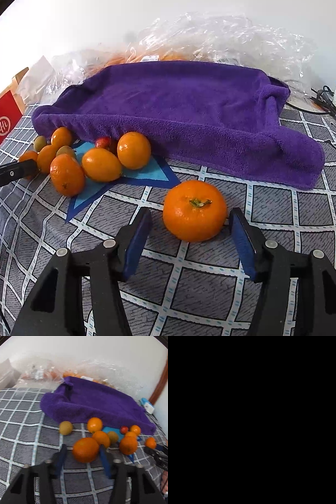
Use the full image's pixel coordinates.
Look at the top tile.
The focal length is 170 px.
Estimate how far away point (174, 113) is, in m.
0.206
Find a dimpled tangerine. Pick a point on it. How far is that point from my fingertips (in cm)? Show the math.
Where the fingertips would meet: pixel (191, 214), depth ≈ 12.9 cm
Dimpled tangerine: pixel (195, 210), depth ≈ 9.6 cm
Forward = object depth - fingertip depth = 9.6 - 12.9 = -3.3 cm
Right of the fingertips ≈ 0.2 cm
Down from the fingertips ≈ -1.2 cm
Straight-line distance = sqrt(forward^2 + right^2 + down^2) = sqrt((-3.3)^2 + 0.2^2 + (-1.2)^2) = 3.5 cm
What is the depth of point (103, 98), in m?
0.256
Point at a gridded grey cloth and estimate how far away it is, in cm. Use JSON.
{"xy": [269, 209], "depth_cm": 12.3}
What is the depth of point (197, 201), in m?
0.098
